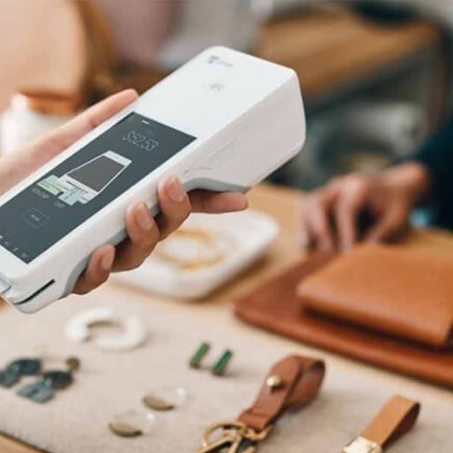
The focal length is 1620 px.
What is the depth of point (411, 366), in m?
1.245
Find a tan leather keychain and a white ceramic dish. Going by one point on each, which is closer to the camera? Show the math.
Tan leather keychain: at (261, 413), depth ≈ 116.4 cm
White ceramic dish: at (208, 278), depth ≈ 137.2 cm
Comparison: 116.4 < 137.2
Answer: tan leather keychain
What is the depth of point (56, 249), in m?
1.063
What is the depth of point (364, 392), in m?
1.222
